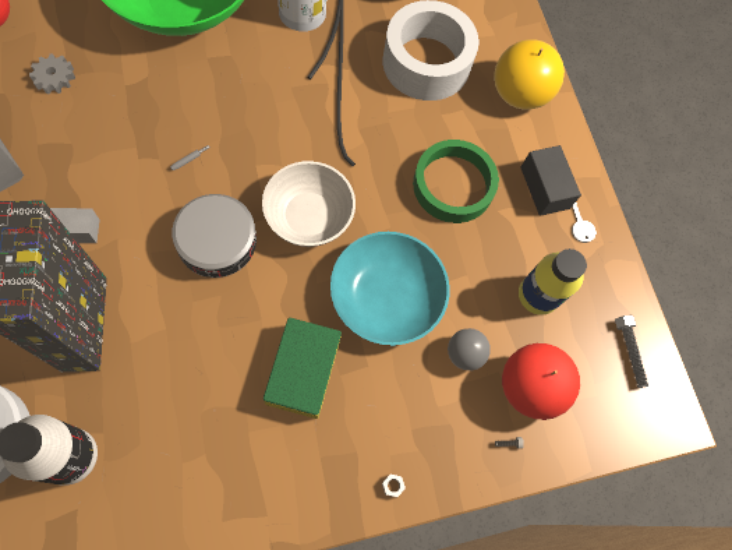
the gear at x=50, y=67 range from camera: 78.7 cm.
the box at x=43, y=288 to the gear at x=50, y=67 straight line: 36.9 cm.
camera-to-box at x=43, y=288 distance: 53.9 cm.
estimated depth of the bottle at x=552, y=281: 67.5 cm.
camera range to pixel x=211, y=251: 70.1 cm.
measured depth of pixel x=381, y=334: 70.9 cm.
